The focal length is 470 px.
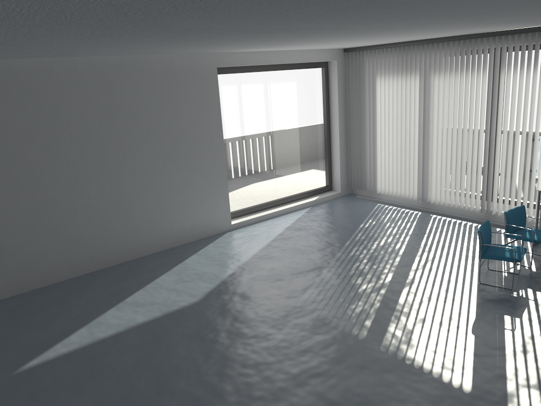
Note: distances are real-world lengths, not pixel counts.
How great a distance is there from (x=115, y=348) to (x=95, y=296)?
153cm

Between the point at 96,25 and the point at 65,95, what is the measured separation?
3.73m

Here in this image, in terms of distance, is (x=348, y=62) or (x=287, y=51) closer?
(x=287, y=51)

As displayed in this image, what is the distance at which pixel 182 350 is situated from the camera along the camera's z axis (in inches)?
198

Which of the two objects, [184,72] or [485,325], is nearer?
[485,325]

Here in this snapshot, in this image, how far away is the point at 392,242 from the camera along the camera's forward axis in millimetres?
7674

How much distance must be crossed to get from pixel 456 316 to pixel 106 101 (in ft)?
18.4

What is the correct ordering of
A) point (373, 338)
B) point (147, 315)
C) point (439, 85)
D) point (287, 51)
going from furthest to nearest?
point (287, 51) > point (439, 85) > point (147, 315) > point (373, 338)

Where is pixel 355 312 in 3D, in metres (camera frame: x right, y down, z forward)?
(1.01, 1.29, 5.56)

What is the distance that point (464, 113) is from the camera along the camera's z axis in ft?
26.8

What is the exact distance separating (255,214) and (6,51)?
541cm

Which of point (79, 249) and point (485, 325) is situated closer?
point (485, 325)

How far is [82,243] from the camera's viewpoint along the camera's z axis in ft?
23.5

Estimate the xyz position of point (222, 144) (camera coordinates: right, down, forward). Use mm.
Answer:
(-860, -1060, 8429)

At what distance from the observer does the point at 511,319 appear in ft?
17.0

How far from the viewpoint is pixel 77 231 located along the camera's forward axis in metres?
7.07

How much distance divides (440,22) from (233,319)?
4095 millimetres

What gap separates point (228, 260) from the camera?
740cm

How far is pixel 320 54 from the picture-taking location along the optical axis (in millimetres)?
9551

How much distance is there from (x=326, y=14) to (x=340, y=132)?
266 inches

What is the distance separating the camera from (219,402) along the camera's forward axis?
4.17 metres

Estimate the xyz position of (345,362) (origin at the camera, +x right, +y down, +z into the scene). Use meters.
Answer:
(0.74, 1.57, 4.61)

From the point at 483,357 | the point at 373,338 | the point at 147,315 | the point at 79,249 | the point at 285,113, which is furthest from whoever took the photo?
the point at 285,113
